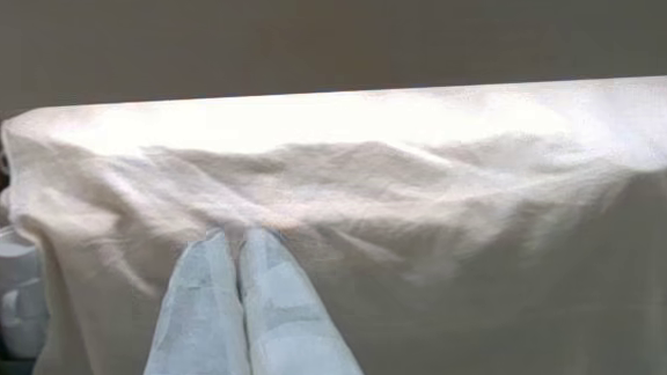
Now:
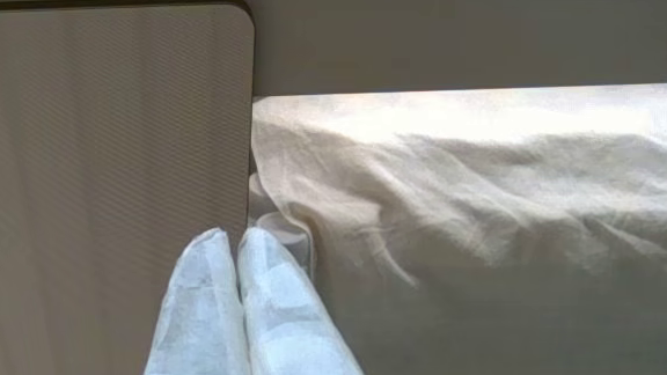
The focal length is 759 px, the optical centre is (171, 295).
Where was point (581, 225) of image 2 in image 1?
[315, 233]
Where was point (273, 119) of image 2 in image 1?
[27, 133]
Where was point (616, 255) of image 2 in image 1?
[352, 262]
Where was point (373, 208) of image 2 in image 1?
[110, 219]
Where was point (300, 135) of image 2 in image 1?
[48, 148]
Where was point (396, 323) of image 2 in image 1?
[141, 333]
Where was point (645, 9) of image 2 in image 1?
[212, 25]
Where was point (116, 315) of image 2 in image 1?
out of view
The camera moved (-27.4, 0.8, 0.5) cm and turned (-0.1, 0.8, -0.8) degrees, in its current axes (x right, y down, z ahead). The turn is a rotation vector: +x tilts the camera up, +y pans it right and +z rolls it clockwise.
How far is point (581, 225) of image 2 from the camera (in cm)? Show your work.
In image 1: (315, 233)
Lens distortion: small
Without the rotation = (315, 233) rotated by (0.1, -0.8, 0.8) degrees = (305, 234)
Disparity in x = 305 - 581 = -276 px
Pixels from centre = 305 - 171 = 134 px
Depth = (focal length * move right - pixels from centre * move ahead) / disparity = (759 * (-27.4) - 134 * 0.5) / (-276) = (-20796.6 - 67) / (-276) = -20863.6 / (-276) = 75.6 cm
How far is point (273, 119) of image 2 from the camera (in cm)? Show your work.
In image 1: (27, 133)
Lens distortion: small
Without the rotation = (27, 133) rotated by (0.1, -0.8, 0.8) degrees = (18, 129)
Disparity in x = 18 - 273 = -255 px
Pixels from centre = 18 - 171 = -153 px
Depth = (focal length * move right - pixels from centre * move ahead) / disparity = (759 * (-27.4) - (-153) * 0.5) / (-255) = (-20796.6 - (-76.5)) / (-255) = -20720.1 / (-255) = 81.3 cm
